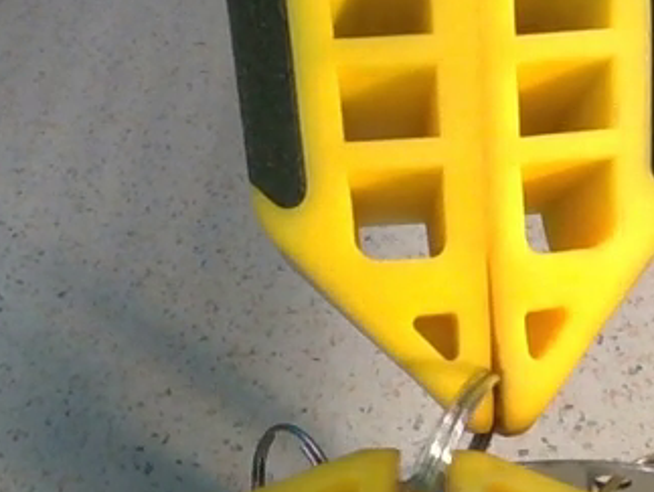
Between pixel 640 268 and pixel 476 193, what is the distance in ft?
0.071

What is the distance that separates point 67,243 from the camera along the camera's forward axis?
400 mm

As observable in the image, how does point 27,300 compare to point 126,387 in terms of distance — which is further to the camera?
point 27,300

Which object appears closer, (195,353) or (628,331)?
(628,331)

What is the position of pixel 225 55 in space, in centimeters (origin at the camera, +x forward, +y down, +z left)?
(47.5, -11.4, 6.0)

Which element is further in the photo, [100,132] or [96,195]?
[100,132]

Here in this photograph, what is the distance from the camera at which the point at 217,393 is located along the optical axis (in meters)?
0.316

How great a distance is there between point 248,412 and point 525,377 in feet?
0.749

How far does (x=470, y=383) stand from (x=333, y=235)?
0.023 m

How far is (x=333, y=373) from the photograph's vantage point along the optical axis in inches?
12.08

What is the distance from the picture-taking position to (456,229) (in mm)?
86

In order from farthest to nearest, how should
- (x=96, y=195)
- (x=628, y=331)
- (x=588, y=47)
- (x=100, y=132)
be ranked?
(x=100, y=132)
(x=96, y=195)
(x=628, y=331)
(x=588, y=47)

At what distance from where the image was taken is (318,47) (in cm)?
8.3

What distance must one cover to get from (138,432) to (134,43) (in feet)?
0.936

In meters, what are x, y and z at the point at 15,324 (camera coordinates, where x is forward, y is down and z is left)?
(0.372, 0.035, 0.139)

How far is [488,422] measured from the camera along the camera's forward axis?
9.1 cm

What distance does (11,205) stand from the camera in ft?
1.417

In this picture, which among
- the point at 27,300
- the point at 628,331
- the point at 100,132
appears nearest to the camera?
the point at 628,331

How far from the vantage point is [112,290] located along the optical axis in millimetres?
370

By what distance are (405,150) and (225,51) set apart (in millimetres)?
411

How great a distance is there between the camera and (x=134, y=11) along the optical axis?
0.540 metres

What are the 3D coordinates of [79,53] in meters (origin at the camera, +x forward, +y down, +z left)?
(0.521, -0.125, 0.158)

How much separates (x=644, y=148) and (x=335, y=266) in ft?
0.121
